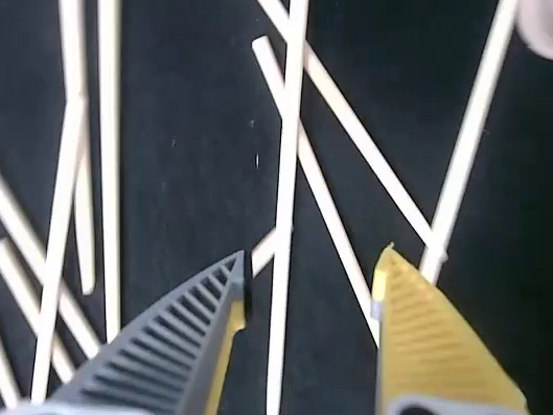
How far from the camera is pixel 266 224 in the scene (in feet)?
0.60

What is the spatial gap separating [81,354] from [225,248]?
83 millimetres

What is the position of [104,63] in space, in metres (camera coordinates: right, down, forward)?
(-0.060, -0.050, 0.163)

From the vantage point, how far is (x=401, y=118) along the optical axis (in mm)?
166

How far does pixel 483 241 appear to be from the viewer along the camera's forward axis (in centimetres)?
18.1

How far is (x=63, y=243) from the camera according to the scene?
0.19 metres

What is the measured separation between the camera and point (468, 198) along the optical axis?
17.5cm

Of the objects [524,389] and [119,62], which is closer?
[119,62]

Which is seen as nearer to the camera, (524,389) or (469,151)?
(469,151)

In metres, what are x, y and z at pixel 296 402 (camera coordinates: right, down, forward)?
(0.009, 0.086, 0.213)

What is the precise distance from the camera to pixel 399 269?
12.5 cm

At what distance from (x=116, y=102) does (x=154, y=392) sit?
11.5 cm

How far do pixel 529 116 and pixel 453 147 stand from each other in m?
0.03

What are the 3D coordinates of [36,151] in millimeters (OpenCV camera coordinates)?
(-89, -21, 175)

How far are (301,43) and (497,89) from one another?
68 mm

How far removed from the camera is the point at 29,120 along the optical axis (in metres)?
0.17

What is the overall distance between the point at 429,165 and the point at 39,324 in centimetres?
17.0

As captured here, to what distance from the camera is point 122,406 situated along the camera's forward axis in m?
0.08

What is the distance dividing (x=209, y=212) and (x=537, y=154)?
0.12m

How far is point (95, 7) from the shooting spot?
157mm
